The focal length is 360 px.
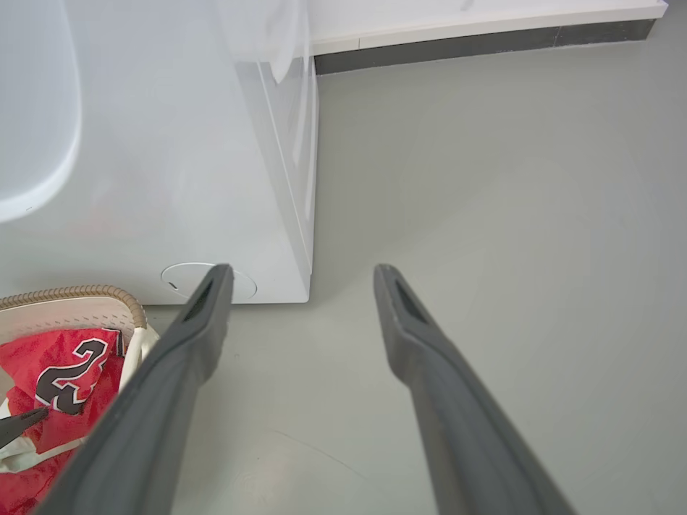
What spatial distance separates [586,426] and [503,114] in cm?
52.1

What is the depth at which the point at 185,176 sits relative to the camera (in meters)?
0.263

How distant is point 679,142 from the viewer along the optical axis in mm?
616

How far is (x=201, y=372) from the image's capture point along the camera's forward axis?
0.260 feet

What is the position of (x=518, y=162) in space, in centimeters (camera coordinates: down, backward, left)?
(-15.6, -61.5, -28.3)

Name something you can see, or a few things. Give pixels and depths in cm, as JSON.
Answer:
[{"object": "clothes", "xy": [60, 375], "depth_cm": 35.1}, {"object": "dark skirting strip", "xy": [486, 44], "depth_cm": 77.2}, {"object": "basket", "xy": [45, 298], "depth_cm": 34.9}]

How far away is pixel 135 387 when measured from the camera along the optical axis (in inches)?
2.56

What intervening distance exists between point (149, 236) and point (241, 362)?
8.41 inches

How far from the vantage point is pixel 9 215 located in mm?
296

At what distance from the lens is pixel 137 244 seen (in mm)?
338

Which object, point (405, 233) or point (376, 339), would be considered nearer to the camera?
point (376, 339)

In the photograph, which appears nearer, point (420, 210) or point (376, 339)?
point (376, 339)

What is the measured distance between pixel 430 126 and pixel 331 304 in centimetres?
40.1

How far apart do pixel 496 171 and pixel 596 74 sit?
1.115 ft

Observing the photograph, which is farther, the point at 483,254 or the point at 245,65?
the point at 483,254

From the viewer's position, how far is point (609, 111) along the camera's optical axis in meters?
0.668

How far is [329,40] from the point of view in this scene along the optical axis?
2.486 ft

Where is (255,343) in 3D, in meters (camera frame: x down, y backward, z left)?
(0.116, -0.469, 0.119)
